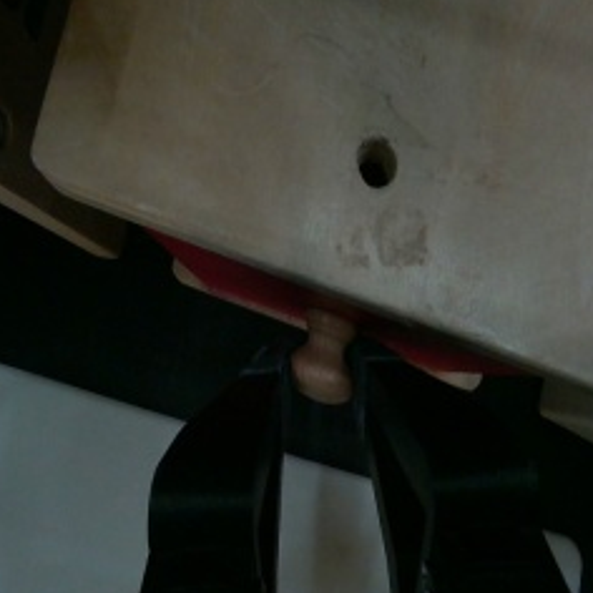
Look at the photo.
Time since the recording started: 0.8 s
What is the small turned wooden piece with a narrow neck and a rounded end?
It is a wooden knob.
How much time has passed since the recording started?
0.8 s
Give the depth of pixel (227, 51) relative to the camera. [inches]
3.6 in
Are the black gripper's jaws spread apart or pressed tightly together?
The jaws are spread apart, with a gap between them.
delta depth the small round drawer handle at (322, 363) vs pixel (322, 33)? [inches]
1.3 in
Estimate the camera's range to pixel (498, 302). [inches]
3.4 in
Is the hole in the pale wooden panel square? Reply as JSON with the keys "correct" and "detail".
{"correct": false, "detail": "The hole in the pale wooden panel is round, not square."}
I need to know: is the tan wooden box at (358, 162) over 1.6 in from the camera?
Yes
